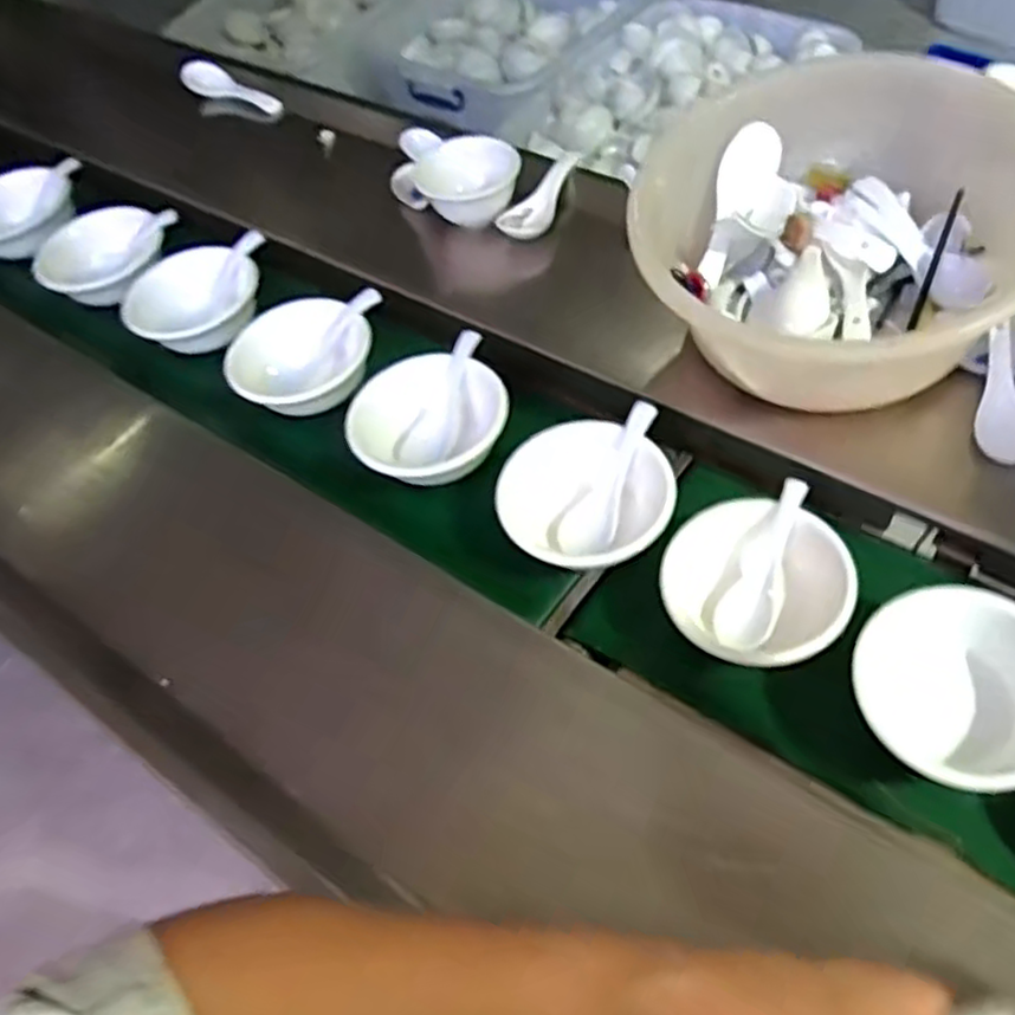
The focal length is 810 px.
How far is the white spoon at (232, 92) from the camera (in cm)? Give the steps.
Opposite edges: (181, 66), (277, 120)
Actual size across the view ~ 12.1 cm
Size in the image = sqrt((277 - 181)**2 + (120 - 66)**2) = 110 px
Distance = focal length * actual size / size in the image = 810 * 12.1 / 110 = 89.1 cm
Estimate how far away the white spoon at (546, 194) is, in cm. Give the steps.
Opposite edges: (501, 233), (581, 155)
Actual size across the view ~ 9.8 cm
Size in the image = sqrt((581 - 501)**2 + (233 - 155)**2) = 112 px
Distance = focal length * actual size / size in the image = 810 * 9.8 / 112 = 70.9 cm
